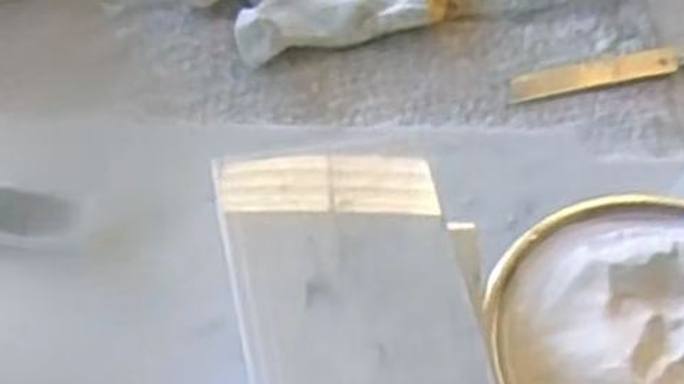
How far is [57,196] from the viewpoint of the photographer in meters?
0.50

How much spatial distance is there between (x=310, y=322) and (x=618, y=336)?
14.4cm

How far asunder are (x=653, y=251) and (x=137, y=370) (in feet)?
0.73

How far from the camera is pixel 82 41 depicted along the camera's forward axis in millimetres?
574

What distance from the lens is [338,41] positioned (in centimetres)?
58.2

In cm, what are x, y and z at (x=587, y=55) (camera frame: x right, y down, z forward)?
(12.7, -7.1, 59.5)

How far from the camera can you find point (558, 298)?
1.486 feet

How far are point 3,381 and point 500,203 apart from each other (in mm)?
242

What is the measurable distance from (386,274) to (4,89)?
0.894ft

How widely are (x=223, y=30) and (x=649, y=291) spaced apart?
0.26 meters

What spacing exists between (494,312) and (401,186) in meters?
0.09

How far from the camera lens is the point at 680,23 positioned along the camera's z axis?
61.9cm

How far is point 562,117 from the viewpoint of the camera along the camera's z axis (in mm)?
572

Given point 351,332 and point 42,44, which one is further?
point 42,44

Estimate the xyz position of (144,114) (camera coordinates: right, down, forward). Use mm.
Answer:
(-98, -38, 545)

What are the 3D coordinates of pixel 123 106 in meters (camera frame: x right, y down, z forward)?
(-0.110, -0.043, 0.549)

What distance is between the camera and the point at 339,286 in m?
0.37

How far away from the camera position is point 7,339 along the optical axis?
0.47 metres

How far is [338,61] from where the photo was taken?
1.905 feet

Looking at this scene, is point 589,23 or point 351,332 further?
point 589,23
